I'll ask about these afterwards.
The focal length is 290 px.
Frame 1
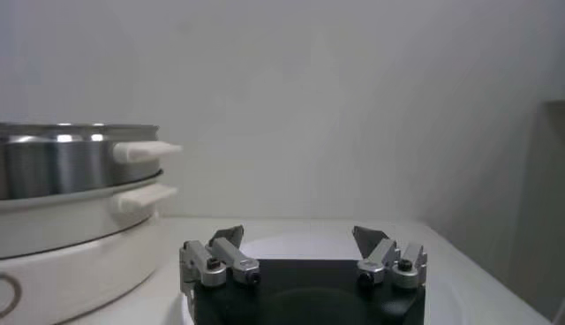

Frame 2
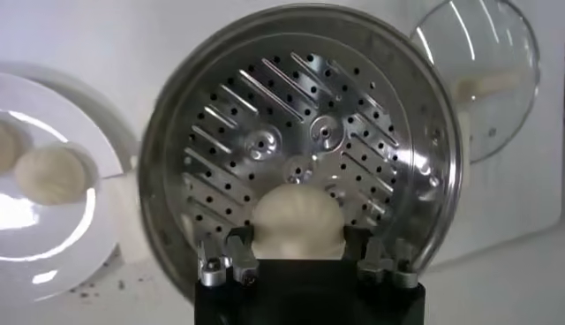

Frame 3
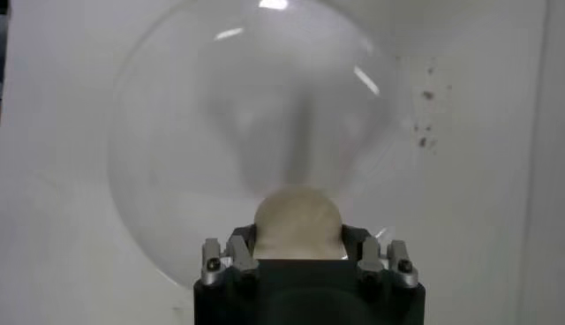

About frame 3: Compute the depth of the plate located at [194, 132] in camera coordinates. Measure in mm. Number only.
298

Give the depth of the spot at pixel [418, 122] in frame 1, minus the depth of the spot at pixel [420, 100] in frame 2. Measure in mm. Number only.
342

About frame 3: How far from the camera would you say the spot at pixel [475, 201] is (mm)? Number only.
351

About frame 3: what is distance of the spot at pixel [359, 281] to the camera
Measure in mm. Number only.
149

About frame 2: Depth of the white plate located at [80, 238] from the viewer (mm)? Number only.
418

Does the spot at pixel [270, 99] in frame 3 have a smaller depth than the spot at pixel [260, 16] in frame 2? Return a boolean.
false

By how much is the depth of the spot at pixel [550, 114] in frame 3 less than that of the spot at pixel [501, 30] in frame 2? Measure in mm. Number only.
143

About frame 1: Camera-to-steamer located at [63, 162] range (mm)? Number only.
299

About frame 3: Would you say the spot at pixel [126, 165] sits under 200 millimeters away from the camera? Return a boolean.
false

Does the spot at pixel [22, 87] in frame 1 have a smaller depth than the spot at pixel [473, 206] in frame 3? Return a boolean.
false

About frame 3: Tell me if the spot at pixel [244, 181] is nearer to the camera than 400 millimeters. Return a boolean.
true

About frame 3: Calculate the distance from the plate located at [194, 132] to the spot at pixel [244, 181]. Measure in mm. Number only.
72

